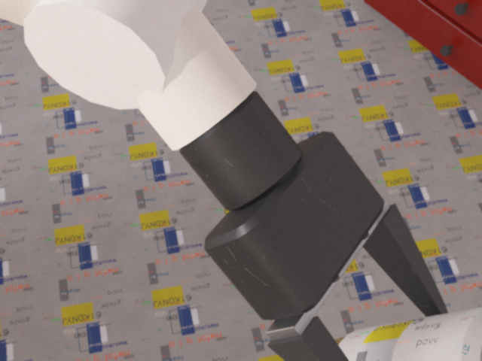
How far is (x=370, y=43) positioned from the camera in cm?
189.5

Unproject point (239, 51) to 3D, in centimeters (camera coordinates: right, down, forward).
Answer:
(-0.5, -31.9, 187.7)

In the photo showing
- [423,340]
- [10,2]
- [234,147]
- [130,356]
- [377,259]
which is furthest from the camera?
[130,356]

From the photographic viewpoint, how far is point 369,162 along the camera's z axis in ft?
5.593

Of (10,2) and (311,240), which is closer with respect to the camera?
(10,2)

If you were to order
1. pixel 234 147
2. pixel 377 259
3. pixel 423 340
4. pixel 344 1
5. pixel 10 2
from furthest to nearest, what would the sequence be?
pixel 344 1, pixel 377 259, pixel 423 340, pixel 234 147, pixel 10 2

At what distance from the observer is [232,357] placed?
1.462 meters

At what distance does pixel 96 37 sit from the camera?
0.333m

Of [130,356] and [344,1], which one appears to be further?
[344,1]

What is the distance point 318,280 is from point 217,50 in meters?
0.119

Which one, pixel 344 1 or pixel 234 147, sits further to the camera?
pixel 344 1

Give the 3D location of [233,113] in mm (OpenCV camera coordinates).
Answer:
(-4, -32, 359)

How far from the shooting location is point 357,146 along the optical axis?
5.671ft

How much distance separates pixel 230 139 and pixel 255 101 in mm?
24

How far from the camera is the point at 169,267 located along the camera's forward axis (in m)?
1.562

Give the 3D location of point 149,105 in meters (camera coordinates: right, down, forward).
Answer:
(-0.043, -0.036, 0.360)

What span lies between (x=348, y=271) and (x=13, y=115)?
0.847 m

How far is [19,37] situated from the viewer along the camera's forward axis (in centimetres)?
189.5

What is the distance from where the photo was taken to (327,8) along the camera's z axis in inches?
77.06

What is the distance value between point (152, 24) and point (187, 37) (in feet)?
0.078

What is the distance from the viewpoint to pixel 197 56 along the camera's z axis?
0.351 meters

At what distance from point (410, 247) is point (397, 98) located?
142.7 centimetres
